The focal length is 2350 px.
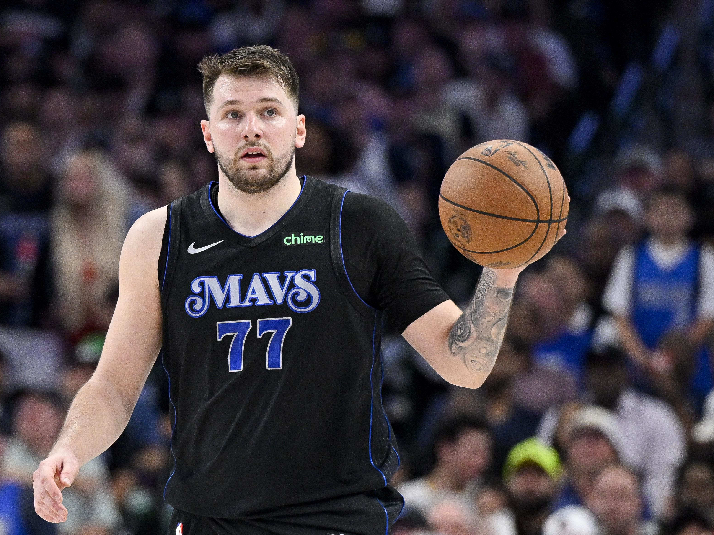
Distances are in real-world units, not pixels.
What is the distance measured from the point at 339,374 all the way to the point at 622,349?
31.8 ft

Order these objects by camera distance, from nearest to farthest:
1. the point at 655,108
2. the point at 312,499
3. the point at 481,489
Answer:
1. the point at 312,499
2. the point at 481,489
3. the point at 655,108

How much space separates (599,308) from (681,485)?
11.6 feet

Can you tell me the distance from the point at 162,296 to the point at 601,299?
1054cm

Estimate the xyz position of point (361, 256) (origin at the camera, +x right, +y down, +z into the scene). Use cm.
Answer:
(1, -3, 703)

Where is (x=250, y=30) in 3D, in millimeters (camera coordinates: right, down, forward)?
(-1164, -2594, 25675)

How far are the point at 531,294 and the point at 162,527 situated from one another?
4.39 meters

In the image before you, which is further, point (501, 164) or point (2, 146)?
point (2, 146)

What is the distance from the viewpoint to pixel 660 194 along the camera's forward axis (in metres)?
16.5

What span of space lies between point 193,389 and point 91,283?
10.4 metres

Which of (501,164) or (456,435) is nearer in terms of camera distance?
(501,164)

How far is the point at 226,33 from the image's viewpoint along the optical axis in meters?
25.7

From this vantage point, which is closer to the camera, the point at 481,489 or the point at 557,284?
the point at 481,489

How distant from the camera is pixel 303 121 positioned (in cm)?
731

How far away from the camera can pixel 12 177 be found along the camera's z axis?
18.0m

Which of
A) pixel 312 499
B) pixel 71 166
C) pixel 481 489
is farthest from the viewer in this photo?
pixel 71 166

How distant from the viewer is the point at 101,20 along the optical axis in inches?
973

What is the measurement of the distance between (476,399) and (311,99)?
7414mm

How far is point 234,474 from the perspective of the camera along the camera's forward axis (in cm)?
677

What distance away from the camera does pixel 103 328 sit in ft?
56.4

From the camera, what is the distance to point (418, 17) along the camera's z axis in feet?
82.6

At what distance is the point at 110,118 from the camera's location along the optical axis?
894 inches

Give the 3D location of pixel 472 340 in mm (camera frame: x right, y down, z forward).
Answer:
(332, 209, 6739)
